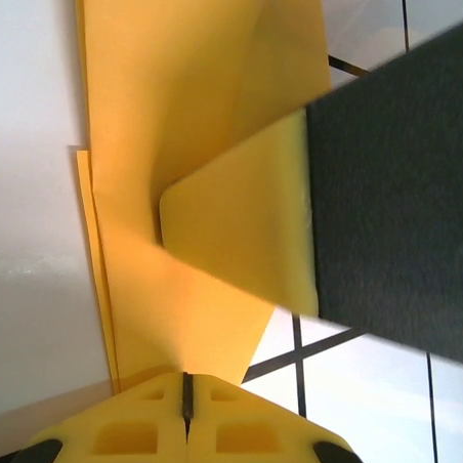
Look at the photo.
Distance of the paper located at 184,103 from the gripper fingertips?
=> about 70 mm
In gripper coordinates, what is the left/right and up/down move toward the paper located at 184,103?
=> 1 mm left; 60 mm up
